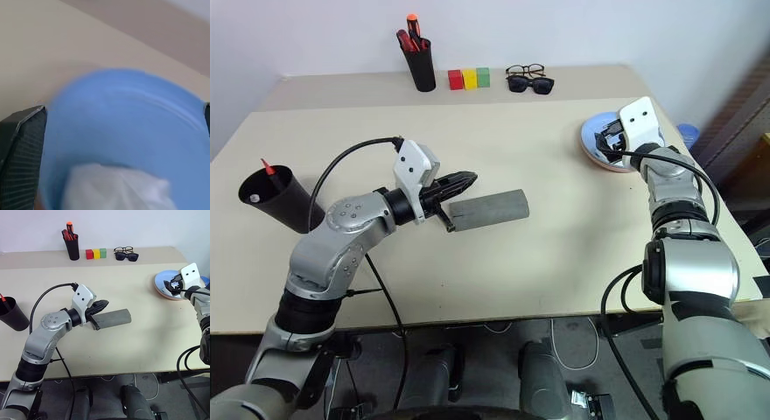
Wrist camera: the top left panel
The point at <73, 94> and the point at <91, 13>: which of them is farther from the lens? -> The point at <91, 13>.
How far does the camera sit from the point at <91, 88>, in cm? -> 22.2 centimeters.
Distance from the point at <178, 122> to the point at <141, 93>, in cm? -> 4.6 centimeters.
What's farther from the viewpoint: the point at <7, 165> or the point at <141, 93>? -> The point at <141, 93>.
Of the point at <178, 122> and the point at <12, 134>, which lies nearer to the camera? -> The point at <12, 134>.
